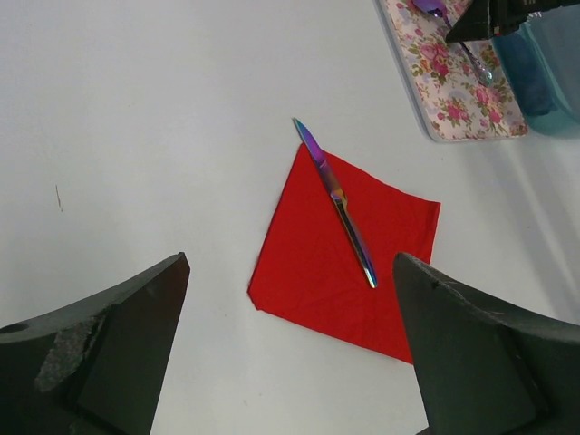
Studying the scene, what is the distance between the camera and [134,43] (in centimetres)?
37.8

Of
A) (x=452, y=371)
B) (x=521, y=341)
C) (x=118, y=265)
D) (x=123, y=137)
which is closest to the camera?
(x=521, y=341)

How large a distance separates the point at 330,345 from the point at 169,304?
0.869 feet

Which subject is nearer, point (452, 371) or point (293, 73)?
point (452, 371)

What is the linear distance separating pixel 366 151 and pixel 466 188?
0.543 ft

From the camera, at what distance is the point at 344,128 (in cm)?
45.2

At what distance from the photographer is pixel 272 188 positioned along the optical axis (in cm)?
38.9

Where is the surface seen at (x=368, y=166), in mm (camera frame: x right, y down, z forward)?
(95, -68, 448)

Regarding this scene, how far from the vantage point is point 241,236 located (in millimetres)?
359

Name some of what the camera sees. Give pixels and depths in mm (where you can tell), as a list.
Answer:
- iridescent knife (337, 207): 407 mm
- translucent teal bin (553, 73)
- red paper napkin (313, 282): 371 mm

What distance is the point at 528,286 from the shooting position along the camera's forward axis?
0.492 m

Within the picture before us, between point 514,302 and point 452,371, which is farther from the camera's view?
point 514,302

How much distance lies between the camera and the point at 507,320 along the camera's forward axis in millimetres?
79

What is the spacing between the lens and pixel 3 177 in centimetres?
29.6

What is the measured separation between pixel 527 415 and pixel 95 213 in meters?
0.335

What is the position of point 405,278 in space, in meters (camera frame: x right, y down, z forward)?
(0.043, 0.022, 0.134)

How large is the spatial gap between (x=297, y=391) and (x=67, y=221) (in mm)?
259

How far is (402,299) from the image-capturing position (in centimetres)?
13.7
